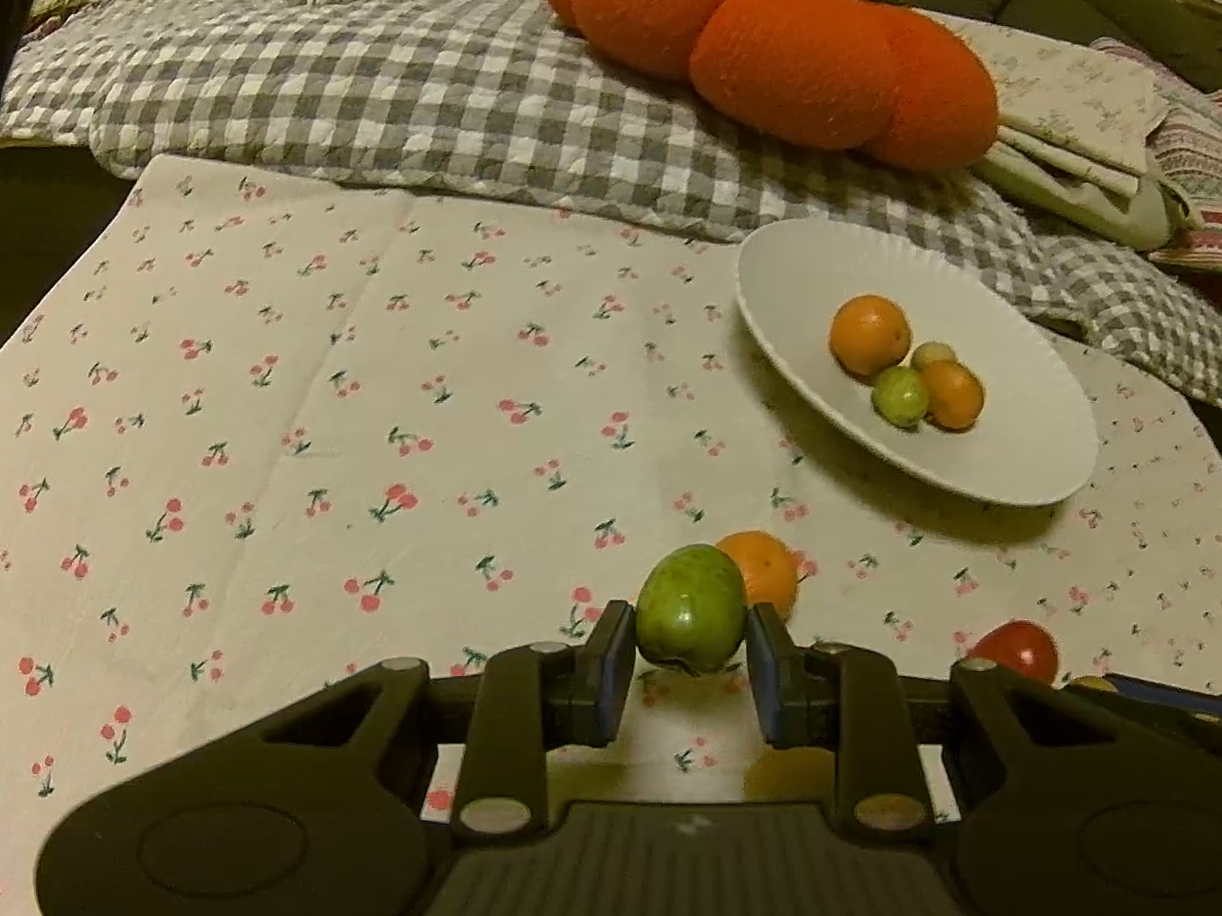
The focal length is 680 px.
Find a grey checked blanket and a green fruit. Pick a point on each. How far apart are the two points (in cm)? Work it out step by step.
Grey checked blanket: at (447, 79), depth ≈ 34.0 cm
Green fruit: at (693, 596), depth ≈ 14.9 cm
Difference across the image ≈ 29.9 cm
Depth difference = 34.0 - 14.9 = 19.1 cm
Straight-line distance = sqrt(difference across the image^2 + depth difference^2) = sqrt(29.9^2 + 19.1^2) = 35.5 cm
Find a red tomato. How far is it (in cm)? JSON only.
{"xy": [1018, 645], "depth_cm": 22.1}
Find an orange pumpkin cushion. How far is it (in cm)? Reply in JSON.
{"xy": [808, 63], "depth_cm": 34.1}
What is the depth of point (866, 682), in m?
0.095
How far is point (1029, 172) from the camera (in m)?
0.556
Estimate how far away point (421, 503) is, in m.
0.224
